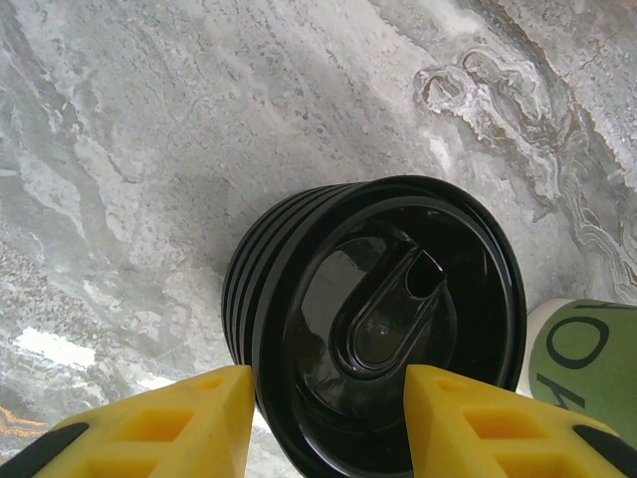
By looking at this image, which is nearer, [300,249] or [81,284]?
[300,249]

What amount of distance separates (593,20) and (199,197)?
0.742 feet

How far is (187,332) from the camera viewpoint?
0.15 metres

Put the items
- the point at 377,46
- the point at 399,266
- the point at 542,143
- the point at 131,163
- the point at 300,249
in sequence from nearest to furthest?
the point at 300,249 → the point at 399,266 → the point at 131,163 → the point at 377,46 → the point at 542,143

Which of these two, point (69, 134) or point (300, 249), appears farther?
point (69, 134)

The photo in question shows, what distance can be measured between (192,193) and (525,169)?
165 millimetres

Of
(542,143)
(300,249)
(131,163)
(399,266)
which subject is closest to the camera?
(300,249)

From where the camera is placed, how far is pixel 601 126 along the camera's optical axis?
0.22 metres

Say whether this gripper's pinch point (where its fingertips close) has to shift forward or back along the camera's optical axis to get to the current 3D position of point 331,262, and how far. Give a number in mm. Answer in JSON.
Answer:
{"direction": "forward", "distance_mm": 23}

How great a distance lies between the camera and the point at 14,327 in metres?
0.14

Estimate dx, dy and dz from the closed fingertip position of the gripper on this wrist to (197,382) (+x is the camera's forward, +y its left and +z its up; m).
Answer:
(-0.014, 0.027, 0.006)

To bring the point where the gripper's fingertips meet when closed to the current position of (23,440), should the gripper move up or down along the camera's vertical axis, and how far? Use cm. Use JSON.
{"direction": "down", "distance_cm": 3.8}

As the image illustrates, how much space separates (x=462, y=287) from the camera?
0.13 m

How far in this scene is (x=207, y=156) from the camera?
0.498 feet

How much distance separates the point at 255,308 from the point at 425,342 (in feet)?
0.22

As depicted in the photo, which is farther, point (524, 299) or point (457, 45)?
point (457, 45)

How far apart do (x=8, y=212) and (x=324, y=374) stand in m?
0.12

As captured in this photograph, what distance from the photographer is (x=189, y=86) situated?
0.15 m

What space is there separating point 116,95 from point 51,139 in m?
0.03

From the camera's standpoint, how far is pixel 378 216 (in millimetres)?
114

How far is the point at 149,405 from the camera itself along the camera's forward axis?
0.07m

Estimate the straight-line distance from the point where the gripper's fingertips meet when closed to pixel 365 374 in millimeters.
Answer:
32

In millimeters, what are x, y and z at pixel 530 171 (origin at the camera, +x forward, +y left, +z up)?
(203, -108, 36)

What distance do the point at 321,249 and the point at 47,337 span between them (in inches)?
4.54

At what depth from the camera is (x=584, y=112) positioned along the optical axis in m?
0.21

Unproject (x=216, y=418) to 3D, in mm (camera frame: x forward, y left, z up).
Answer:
(66, 18, -31)

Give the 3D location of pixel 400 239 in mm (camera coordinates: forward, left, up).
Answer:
(123, -24, 0)
